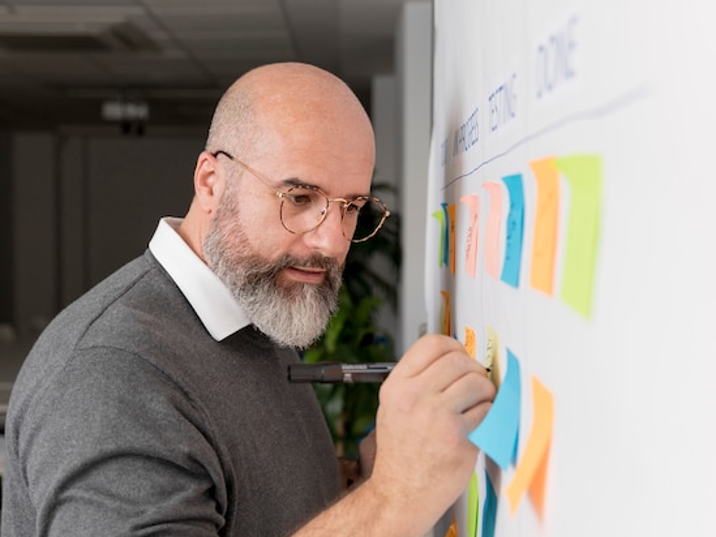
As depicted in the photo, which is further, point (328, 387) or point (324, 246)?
point (328, 387)

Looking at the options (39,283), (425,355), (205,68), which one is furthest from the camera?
(39,283)

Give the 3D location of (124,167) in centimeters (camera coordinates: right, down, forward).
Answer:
(-316, -137, 1218)

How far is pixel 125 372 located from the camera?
0.94m

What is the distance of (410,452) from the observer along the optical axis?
770 millimetres

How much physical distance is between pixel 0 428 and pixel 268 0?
98.8 inches

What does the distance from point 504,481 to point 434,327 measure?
0.63 meters

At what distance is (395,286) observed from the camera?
246 inches

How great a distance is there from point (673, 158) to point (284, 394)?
104 cm

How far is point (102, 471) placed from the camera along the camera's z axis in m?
0.86

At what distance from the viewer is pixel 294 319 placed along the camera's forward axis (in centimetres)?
118

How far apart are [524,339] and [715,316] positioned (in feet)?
1.03

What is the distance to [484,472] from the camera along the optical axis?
0.82m

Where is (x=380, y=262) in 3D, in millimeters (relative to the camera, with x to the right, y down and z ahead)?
(192, -51, 7831)

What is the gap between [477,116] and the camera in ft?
2.77

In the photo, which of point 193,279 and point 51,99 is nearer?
point 193,279

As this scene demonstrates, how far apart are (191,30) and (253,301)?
182 inches

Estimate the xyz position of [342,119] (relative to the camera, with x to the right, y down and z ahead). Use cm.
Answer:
(-2, -18, 108)

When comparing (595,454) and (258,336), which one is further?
(258,336)

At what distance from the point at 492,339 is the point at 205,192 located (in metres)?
0.60

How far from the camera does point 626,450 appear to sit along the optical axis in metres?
0.40

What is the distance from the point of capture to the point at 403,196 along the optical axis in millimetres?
5145

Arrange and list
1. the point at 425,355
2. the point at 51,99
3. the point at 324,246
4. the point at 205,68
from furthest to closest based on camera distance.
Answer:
the point at 51,99
the point at 205,68
the point at 324,246
the point at 425,355
